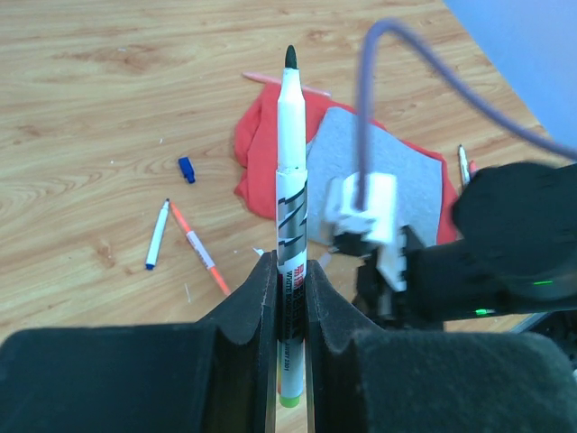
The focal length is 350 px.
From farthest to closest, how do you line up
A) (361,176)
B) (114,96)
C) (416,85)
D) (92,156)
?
(416,85) > (114,96) > (92,156) > (361,176)

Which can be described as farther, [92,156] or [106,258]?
[92,156]

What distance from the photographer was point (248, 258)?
0.415 metres

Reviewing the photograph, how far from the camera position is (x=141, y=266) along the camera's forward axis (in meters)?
0.380

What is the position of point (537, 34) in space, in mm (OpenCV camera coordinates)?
(473, -359, 676)

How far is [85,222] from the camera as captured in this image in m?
0.383

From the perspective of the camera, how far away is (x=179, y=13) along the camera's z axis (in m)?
0.548

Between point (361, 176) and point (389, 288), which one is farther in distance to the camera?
point (389, 288)

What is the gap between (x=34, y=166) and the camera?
39.4 centimetres

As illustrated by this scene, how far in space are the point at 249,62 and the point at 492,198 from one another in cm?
47.2

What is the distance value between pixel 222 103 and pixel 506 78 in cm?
61.9

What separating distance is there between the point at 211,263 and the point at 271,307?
12.19 inches

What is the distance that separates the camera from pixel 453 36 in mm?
724

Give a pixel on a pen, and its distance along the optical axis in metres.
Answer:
(291,180), 0.106 metres

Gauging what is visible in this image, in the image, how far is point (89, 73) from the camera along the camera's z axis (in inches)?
18.20

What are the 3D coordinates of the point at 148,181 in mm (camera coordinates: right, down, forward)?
(-175, -46, 421)

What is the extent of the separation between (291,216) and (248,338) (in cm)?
4.9

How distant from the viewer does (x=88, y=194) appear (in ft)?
1.303
